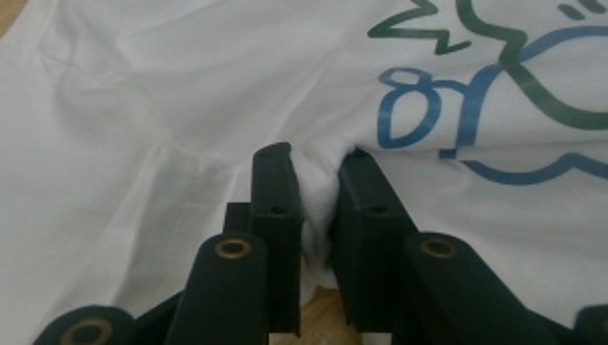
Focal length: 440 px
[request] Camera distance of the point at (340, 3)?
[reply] 134 millimeters.
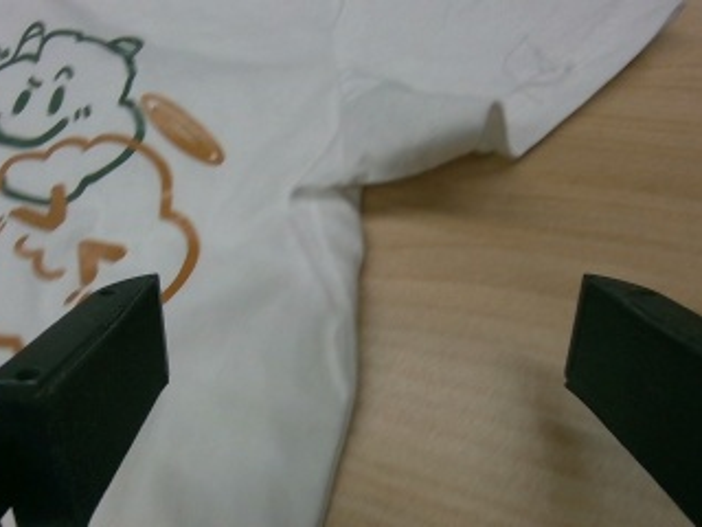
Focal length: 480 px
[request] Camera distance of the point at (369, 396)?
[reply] 121 millimeters.
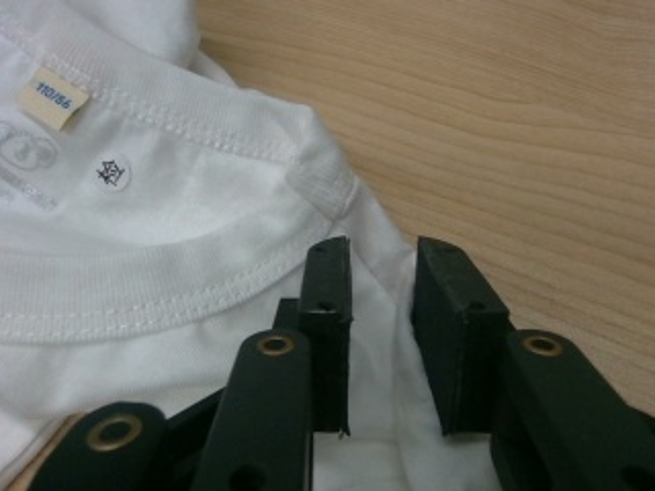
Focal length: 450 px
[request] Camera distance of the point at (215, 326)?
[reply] 100 millimeters.
